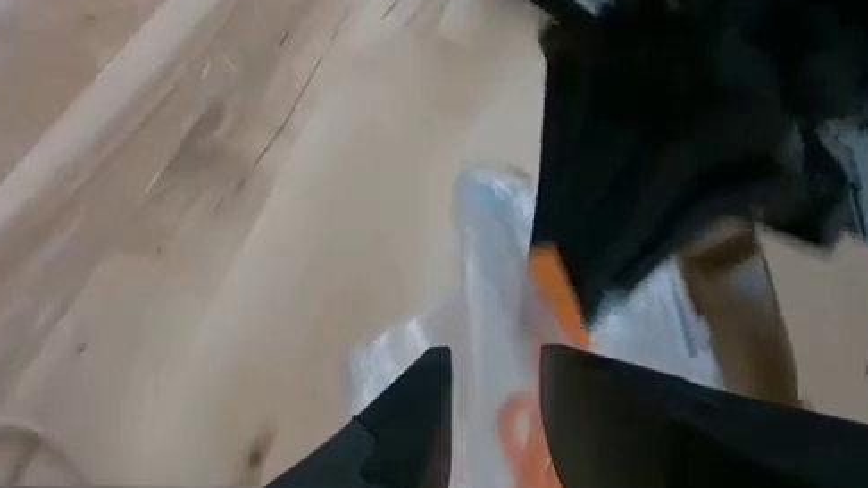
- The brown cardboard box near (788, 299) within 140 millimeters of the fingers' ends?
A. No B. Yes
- A.
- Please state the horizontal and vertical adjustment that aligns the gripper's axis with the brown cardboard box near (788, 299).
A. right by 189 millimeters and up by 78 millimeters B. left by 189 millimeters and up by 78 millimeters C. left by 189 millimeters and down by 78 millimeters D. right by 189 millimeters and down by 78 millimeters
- D.
